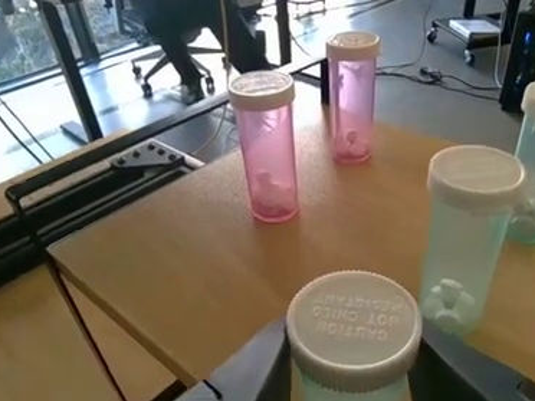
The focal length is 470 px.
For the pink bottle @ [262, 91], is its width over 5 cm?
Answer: No
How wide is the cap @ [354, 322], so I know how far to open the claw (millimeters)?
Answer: 27 mm
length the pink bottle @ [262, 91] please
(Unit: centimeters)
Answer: 6.6 cm
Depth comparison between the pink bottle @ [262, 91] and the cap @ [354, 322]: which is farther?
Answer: The pink bottle
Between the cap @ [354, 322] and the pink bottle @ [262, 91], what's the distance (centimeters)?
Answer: 11.9 cm
